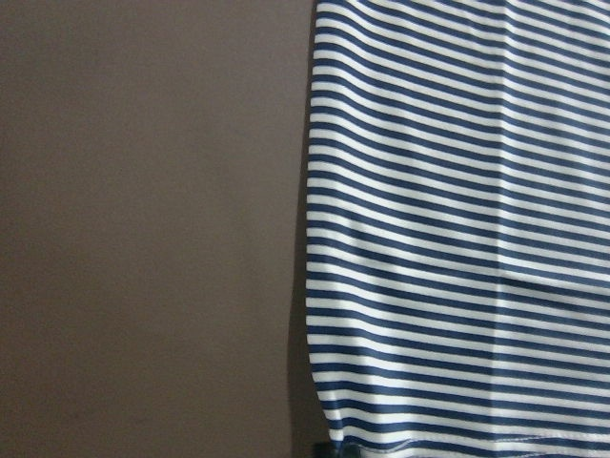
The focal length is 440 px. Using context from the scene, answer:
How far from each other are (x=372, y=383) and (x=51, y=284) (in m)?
0.119

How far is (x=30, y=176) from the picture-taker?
151 millimetres

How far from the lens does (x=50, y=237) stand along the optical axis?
0.151 meters

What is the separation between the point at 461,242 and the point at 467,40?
0.086 metres

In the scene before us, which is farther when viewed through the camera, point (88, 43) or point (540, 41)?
point (540, 41)

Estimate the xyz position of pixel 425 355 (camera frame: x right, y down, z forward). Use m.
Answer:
(0.047, 0.048, 0.174)

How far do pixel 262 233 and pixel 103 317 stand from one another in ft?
0.204

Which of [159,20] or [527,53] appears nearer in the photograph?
[159,20]

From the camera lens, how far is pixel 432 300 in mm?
176

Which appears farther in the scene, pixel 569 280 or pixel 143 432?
pixel 569 280

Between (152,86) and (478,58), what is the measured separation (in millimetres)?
134

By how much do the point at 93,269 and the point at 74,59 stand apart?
74 mm

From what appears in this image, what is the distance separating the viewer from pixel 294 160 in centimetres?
17.0

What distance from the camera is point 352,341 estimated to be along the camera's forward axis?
167 millimetres

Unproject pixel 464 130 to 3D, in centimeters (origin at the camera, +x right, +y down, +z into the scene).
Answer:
(6.6, -4.2, 18.5)

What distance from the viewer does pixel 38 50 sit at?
0.154m

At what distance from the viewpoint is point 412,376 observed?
0.172 m

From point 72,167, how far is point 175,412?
0.093 metres

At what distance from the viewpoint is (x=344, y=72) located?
0.175m

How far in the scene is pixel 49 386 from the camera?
0.147 m

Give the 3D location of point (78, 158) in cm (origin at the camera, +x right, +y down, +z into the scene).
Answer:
(-7.9, -2.5, 15.4)
